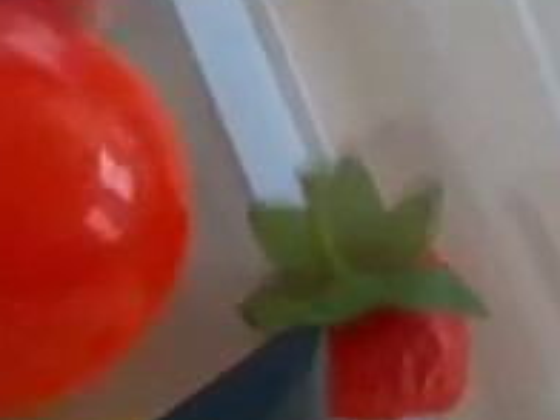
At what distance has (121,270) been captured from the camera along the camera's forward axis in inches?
4.92

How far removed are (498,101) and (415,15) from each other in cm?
2.4

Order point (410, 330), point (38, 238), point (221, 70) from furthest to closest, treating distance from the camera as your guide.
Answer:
point (221, 70)
point (410, 330)
point (38, 238)

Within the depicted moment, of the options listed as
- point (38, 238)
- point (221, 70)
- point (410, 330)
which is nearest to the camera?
point (38, 238)

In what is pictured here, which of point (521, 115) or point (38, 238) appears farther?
point (521, 115)

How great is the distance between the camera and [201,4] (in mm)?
174

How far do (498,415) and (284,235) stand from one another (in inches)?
2.08

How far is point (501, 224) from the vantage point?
177 mm

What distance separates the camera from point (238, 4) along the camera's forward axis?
6.89 inches

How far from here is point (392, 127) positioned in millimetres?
177

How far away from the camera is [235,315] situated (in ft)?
0.535

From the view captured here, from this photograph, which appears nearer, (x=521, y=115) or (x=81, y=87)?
(x=81, y=87)

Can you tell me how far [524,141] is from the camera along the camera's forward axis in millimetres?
182

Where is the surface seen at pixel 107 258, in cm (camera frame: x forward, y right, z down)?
(12.3, -2.1, 0.6)

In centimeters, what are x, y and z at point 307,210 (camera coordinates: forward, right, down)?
(16.3, 0.5, 0.0)

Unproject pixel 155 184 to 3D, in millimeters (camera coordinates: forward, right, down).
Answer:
(128, -16, -3)

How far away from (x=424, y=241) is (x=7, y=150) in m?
0.075

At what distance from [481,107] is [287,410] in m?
0.112

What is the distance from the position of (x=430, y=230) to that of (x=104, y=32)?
6.8 centimetres

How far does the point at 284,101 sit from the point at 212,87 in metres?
0.013

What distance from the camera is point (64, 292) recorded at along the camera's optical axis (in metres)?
0.122

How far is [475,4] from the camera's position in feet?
0.609
